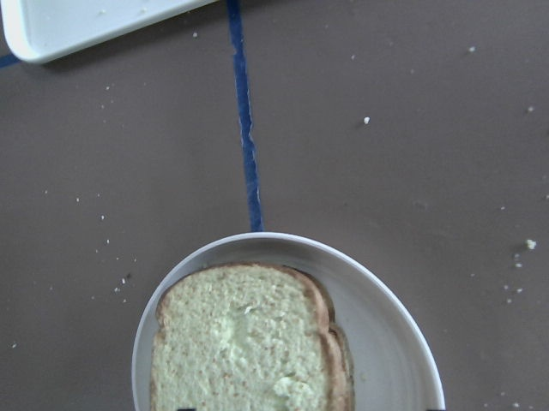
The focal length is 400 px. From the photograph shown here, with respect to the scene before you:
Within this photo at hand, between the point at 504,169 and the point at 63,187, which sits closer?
the point at 504,169

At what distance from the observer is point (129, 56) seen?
304mm

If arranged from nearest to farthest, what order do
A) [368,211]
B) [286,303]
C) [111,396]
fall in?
[286,303] < [368,211] < [111,396]

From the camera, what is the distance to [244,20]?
274mm

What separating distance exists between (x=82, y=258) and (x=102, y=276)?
2.4 centimetres

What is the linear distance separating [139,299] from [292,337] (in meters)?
0.14

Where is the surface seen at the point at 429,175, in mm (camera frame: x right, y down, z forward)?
(92, -17, 238)

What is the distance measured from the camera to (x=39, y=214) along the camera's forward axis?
33.8 centimetres

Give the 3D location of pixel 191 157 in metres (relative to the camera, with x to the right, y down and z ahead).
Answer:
(-0.061, -0.034, 0.289)

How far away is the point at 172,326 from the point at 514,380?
0.20 meters

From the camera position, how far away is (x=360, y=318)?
9.76 inches

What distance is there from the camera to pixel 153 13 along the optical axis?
28.9 cm

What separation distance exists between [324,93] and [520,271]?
0.16 meters

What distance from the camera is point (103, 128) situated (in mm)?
314

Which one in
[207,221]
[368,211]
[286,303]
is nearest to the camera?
[286,303]

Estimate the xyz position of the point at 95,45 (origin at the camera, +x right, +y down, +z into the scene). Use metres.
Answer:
(-0.143, -0.126, 0.315)

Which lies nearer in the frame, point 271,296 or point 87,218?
point 271,296

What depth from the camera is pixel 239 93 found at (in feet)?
0.91

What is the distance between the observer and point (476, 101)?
0.23 meters

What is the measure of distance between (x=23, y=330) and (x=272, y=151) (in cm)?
27.4

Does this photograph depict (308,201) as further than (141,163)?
No

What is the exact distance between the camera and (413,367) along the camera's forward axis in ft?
0.77

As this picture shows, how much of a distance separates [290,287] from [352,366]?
70 mm
